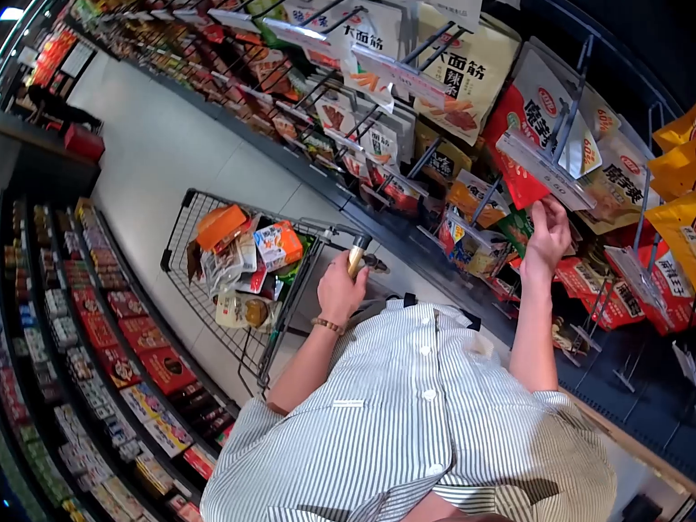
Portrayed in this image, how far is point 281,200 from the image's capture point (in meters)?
1.63

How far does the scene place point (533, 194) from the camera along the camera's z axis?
0.39m

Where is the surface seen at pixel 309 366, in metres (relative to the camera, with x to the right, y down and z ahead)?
(-0.069, 0.189, 0.470)

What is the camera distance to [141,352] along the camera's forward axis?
134.9 centimetres

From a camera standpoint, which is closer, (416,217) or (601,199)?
(601,199)

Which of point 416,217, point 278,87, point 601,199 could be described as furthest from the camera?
point 416,217

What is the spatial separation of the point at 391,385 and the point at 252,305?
0.71m

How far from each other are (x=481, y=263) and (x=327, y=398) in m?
0.83

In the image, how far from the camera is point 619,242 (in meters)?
0.39

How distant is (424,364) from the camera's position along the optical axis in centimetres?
31.2

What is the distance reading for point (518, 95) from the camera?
0.983 ft

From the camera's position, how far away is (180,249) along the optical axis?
1043 mm

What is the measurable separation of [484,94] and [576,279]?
1.859 ft

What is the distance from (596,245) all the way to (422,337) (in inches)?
20.54

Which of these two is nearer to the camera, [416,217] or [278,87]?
[278,87]

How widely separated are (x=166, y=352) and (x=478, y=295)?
1934mm

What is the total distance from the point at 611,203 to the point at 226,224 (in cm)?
104.2

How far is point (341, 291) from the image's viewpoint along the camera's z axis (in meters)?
0.52

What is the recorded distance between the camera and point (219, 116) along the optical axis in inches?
66.18

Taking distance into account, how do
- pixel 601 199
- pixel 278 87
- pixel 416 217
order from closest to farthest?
pixel 601 199, pixel 278 87, pixel 416 217

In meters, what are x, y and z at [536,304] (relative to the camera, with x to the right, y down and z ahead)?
(0.286, 0.067, 0.353)

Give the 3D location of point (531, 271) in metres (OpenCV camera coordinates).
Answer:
(0.278, 0.016, 0.357)
